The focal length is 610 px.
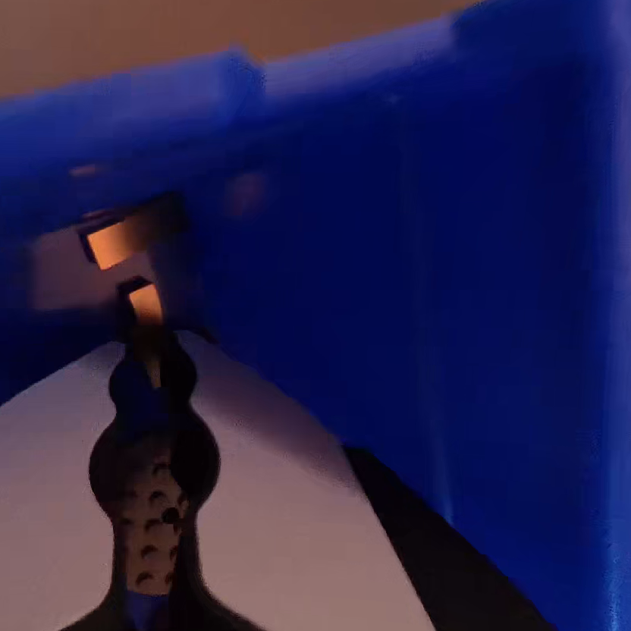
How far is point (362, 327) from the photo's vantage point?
9.8 centimetres

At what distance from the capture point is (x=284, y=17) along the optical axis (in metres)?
0.149

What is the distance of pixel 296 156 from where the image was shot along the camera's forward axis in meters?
0.095

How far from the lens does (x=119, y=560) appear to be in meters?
0.069

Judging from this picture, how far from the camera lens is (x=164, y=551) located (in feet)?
0.481

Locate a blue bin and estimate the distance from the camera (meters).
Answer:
(456, 218), 0.075 meters
